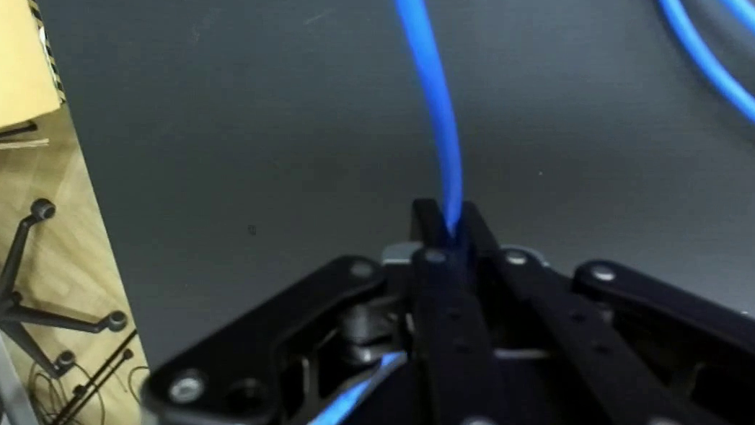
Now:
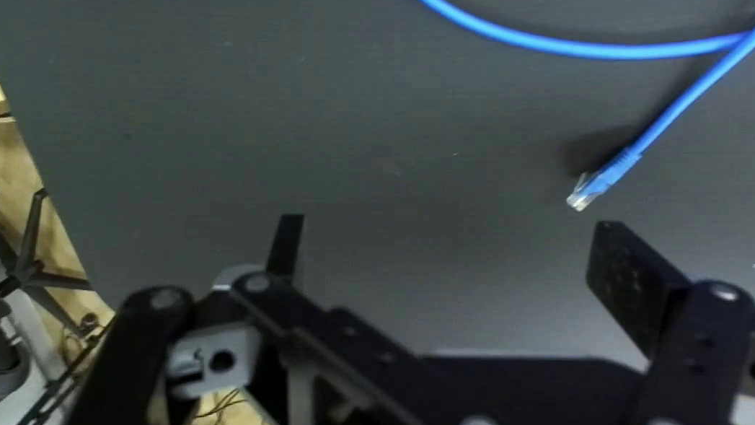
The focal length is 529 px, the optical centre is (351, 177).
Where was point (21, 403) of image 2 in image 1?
out of view
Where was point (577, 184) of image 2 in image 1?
out of view
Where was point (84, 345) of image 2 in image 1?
[57, 385]
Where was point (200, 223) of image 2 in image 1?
hidden
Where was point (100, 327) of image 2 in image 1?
[77, 367]
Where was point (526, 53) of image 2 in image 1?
out of view
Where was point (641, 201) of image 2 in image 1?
out of view
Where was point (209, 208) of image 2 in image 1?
hidden
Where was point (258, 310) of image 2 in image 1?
on the gripper
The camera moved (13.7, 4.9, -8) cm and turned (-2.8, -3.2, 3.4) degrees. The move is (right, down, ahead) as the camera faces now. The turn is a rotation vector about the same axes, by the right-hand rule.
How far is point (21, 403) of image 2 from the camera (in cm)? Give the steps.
Match in image 1: out of view, so can't triangulate
Estimated depth ≈ 182.7 cm
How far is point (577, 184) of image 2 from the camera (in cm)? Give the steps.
Match in image 1: out of view, so can't triangulate
Estimated depth ≈ 30.1 cm
